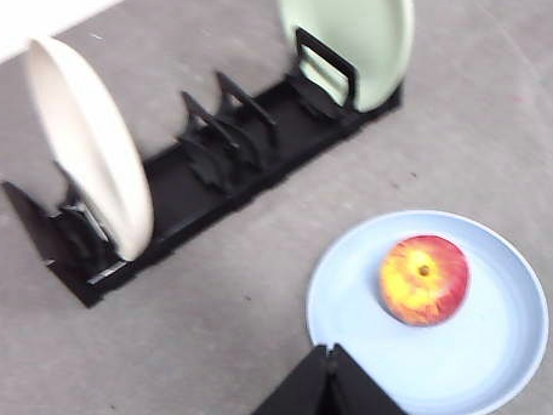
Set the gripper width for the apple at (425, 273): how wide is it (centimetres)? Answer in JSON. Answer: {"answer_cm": 7.3}
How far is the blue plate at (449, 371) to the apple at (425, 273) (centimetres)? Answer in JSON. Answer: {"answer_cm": 8.4}
